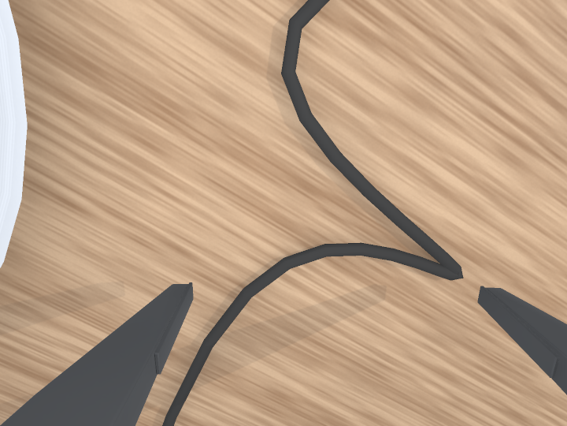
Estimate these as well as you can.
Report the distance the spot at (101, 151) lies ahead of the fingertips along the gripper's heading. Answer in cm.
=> 2.0 cm
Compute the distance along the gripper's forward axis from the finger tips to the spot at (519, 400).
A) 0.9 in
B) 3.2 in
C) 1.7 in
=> A) 0.9 in
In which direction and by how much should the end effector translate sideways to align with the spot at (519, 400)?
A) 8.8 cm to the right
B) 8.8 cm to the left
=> A) 8.8 cm to the right
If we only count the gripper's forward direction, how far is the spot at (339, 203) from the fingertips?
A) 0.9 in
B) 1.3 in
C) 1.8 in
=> A) 0.9 in
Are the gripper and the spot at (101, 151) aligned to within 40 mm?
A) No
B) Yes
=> A) No
